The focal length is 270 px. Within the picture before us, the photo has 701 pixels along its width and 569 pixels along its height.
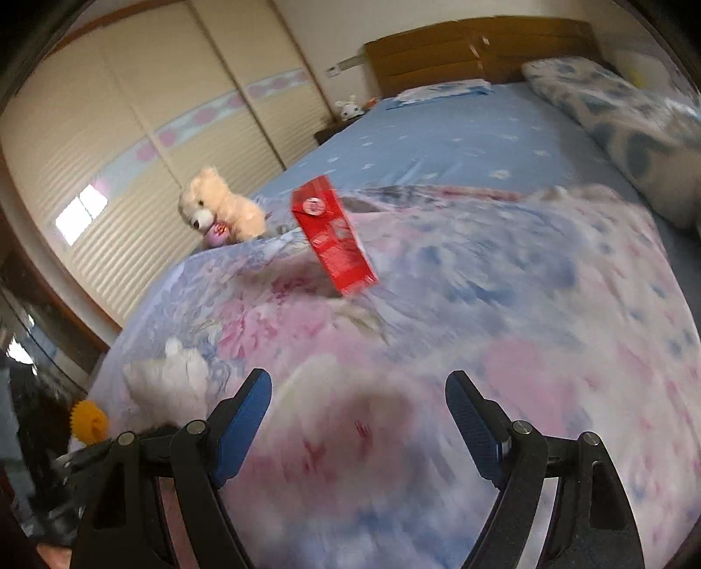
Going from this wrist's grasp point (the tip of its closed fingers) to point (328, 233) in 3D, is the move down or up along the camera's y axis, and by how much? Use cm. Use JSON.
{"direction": "up", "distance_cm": 8.2}

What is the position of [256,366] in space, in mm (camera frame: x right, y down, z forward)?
(-80, 53, 201)

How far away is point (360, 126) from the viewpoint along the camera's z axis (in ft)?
3.93

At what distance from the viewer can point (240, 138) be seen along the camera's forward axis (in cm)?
143.8

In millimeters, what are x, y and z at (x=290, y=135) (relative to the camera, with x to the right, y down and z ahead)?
(-511, -1284, 1774)

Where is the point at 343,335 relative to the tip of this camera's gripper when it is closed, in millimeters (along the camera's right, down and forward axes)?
(-10, -12, 59)

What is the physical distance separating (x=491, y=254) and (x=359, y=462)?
6.56 inches

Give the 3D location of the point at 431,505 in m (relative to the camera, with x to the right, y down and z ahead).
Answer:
(0.034, 0.093, 0.093)

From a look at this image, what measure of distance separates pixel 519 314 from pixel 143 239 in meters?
1.53

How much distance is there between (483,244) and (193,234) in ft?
5.04

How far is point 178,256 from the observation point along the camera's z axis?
123.2 centimetres

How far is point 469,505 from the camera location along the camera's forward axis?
8.6 cm

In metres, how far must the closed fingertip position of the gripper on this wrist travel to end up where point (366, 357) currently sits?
0.04

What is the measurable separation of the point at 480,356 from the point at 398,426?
0.06 m

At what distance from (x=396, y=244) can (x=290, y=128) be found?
2.08 metres

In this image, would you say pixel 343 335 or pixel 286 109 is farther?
pixel 286 109

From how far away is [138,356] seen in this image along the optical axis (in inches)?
12.45

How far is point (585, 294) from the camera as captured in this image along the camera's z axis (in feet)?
0.41

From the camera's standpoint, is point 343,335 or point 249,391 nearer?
point 249,391

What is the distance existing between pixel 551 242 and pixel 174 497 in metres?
0.35

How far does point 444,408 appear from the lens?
125mm

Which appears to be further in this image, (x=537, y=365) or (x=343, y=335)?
(x=343, y=335)

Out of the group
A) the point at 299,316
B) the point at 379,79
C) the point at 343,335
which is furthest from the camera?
the point at 379,79

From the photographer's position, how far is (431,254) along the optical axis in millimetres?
209

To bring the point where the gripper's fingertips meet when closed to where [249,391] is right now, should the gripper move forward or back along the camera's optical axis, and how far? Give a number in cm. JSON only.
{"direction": "back", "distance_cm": 3.5}

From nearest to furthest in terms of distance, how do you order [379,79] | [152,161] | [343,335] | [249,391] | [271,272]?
[249,391] → [343,335] → [271,272] → [152,161] → [379,79]

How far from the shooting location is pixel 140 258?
1.05 meters
